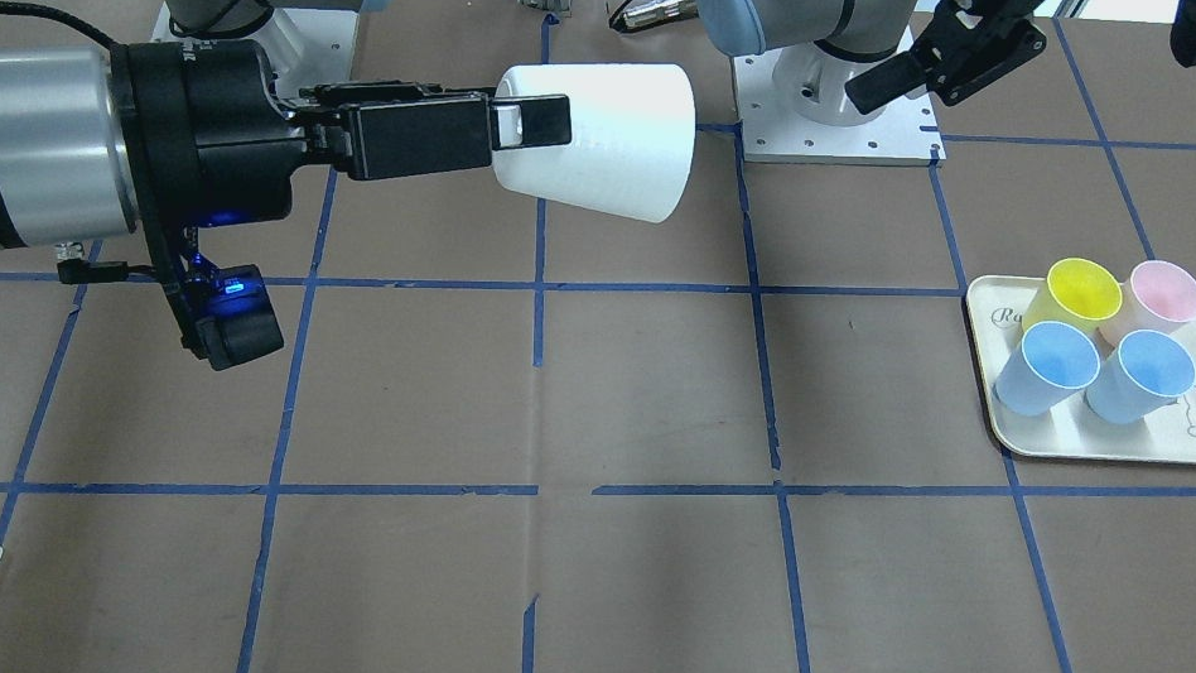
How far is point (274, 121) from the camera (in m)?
0.35
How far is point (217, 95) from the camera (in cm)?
33.8
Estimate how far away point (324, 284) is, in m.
0.96
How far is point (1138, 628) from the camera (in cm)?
80.8
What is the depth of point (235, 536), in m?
0.81
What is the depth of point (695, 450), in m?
0.88
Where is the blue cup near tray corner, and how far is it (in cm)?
(1051, 359), 90.6 cm
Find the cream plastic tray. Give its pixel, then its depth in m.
(998, 307), 0.980 m
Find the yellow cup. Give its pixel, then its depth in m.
(1078, 292), 0.939 m
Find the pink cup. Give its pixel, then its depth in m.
(1157, 296), 0.944 m
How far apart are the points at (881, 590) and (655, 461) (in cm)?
24.3
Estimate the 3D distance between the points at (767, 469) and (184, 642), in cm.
55.7
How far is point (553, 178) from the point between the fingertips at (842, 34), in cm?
16.0
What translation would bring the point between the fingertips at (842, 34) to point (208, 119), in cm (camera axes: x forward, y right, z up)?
-9.6, -26.8, -6.8
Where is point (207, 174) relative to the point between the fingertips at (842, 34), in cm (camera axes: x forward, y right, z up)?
-8.9, -27.2, -8.8
